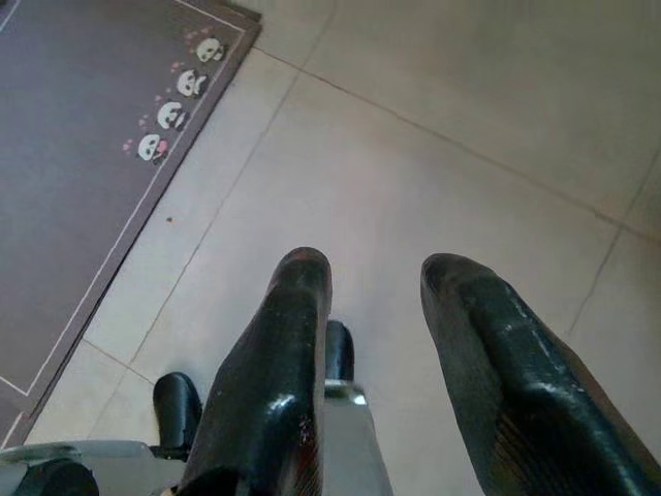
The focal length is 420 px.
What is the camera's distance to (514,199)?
64.7 centimetres

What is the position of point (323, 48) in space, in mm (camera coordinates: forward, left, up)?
(702, 12, 328)

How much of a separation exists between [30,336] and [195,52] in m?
0.546

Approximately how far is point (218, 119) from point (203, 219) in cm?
17.1

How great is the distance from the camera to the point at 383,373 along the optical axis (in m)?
0.625

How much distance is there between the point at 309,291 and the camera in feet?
0.245

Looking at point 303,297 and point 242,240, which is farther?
point 242,240

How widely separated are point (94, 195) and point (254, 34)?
0.385m

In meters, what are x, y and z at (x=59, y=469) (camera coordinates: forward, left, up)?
(0.282, 0.183, -0.152)

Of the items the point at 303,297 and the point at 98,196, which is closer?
the point at 303,297

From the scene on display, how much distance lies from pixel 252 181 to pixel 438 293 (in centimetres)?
62.8

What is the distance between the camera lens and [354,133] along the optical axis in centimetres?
68.0

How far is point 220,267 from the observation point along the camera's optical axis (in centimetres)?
67.3

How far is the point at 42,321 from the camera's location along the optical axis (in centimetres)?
68.2

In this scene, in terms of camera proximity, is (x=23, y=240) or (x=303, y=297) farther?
(x=23, y=240)

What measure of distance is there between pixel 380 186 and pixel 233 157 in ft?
0.807

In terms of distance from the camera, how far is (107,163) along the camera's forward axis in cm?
70.7

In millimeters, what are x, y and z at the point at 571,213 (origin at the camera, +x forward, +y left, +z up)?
(635, -366, 46)

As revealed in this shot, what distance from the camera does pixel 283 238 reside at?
2.198 feet

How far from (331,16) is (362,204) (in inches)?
12.95

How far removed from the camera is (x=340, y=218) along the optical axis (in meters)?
0.665
